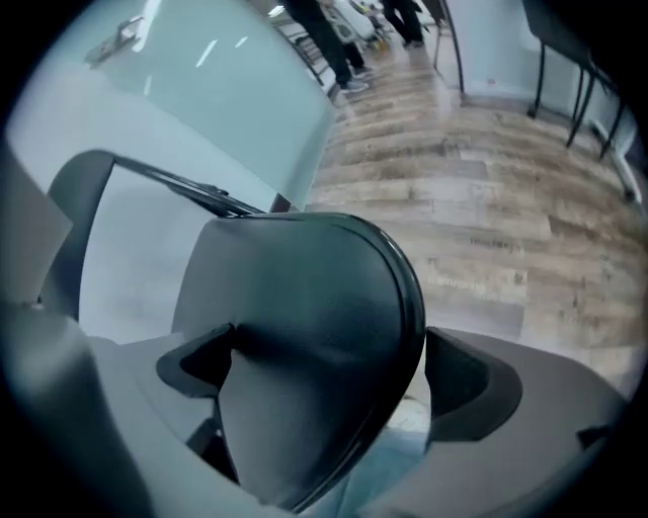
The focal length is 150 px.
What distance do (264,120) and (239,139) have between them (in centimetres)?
17.4

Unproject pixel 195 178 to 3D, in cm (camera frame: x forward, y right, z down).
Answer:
(41.9, -45.7, -28.5)

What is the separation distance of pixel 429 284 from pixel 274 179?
67.8 cm

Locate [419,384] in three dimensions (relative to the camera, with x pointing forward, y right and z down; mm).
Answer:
(317, 275, 363)

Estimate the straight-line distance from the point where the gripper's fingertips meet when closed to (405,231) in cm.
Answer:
46.9

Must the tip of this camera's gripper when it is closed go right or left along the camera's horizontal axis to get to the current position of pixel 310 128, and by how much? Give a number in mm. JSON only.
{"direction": "left", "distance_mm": 66}

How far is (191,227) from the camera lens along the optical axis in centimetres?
44.1

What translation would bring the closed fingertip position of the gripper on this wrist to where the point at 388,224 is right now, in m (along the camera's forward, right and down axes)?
(0.393, 0.232, -0.170)

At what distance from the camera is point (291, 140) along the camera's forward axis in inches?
24.60

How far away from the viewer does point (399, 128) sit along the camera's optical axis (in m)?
0.586

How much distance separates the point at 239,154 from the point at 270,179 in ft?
0.519

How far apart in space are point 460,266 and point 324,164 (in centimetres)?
79.7

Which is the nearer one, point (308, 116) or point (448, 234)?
point (448, 234)

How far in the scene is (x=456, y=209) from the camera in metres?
0.383

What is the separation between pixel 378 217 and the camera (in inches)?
20.77

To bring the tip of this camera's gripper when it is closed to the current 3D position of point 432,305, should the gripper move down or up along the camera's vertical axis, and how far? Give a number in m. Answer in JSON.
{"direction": "down", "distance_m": 0.078}

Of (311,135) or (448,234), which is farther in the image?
(311,135)

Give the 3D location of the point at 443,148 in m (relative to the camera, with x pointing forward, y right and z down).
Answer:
(0.445, 0.491, -0.447)

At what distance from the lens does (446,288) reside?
0.353 meters

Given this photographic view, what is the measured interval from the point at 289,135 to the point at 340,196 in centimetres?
40.1

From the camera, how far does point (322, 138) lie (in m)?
0.810

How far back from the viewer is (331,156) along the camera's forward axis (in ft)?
2.538

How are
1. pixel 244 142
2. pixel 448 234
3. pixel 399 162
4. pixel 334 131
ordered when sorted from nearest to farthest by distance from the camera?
pixel 448 234 → pixel 244 142 → pixel 399 162 → pixel 334 131

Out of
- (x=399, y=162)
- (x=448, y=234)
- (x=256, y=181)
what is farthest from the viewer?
(x=256, y=181)

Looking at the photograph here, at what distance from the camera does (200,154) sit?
0.410 meters

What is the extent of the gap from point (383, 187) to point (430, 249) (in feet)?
0.989

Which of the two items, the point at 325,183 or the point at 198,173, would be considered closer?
the point at 198,173
